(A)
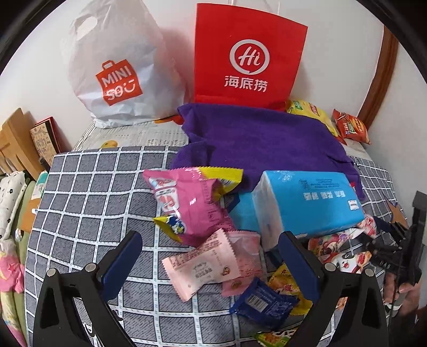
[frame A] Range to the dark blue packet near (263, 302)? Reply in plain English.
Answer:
The estimated depth of the dark blue packet near (263, 302) from the camera is 12 cm.
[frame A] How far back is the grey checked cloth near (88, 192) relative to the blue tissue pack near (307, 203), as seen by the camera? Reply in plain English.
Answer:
From the viewpoint, the grey checked cloth near (88, 192) is farther than the blue tissue pack near (307, 203) by approximately 5 cm.
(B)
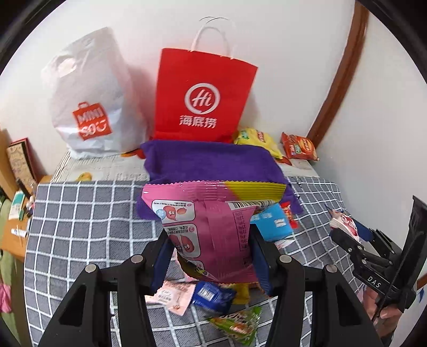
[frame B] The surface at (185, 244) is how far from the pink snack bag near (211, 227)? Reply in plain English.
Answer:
The vector from the pink snack bag near (211, 227) to the surface at (185, 244) has a length of 2 cm.
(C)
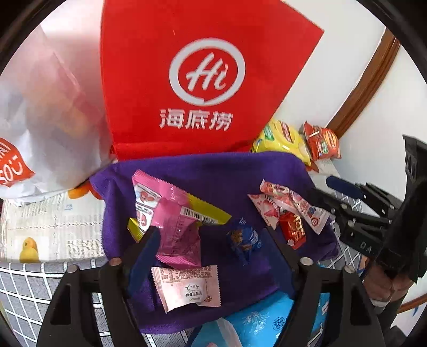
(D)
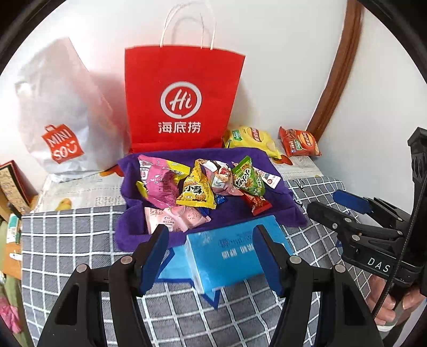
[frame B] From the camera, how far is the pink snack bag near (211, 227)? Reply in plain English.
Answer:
The camera is separated from the pink snack bag near (211, 227) by 9 cm.
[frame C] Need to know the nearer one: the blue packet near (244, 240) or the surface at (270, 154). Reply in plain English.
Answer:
Comparing the blue packet near (244, 240) and the surface at (270, 154), the smaller distance from the camera belongs to the blue packet near (244, 240).
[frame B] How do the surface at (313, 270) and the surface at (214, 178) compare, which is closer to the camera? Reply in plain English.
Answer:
In the comparison between the surface at (313, 270) and the surface at (214, 178), the closer to the camera is the surface at (313, 270).
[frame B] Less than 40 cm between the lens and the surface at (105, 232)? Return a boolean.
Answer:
true
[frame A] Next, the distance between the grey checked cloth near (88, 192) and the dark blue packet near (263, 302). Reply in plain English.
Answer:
In the real scene, the grey checked cloth near (88, 192) and the dark blue packet near (263, 302) are separated by 28 cm, point to point.
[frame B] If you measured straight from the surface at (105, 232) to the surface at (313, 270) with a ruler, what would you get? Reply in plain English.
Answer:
The vector from the surface at (105, 232) to the surface at (313, 270) has a length of 30 cm.
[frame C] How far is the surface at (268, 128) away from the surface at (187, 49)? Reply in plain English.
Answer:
Between the surface at (268, 128) and the surface at (187, 49), the distance is 24 cm.
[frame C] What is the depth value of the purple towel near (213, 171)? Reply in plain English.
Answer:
Along the camera's viewing axis, the purple towel near (213, 171) is 25 cm out.
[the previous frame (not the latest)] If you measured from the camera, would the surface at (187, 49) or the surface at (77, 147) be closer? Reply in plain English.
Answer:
Between the surface at (187, 49) and the surface at (77, 147), the one closer to the camera is the surface at (187, 49).
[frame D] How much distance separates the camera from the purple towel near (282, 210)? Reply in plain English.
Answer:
Relative to the camera, the purple towel near (282, 210) sits at a depth of 31 cm.
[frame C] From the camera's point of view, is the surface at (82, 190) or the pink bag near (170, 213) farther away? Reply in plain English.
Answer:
For the pink bag near (170, 213) versus the surface at (82, 190), the deeper object is the surface at (82, 190).
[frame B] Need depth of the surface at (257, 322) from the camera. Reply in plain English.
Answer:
Seen from the camera, the surface at (257, 322) lies at a depth of 17 cm.
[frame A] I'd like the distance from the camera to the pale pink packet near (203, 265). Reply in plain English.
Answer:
The pale pink packet near (203, 265) sits 15 cm from the camera.
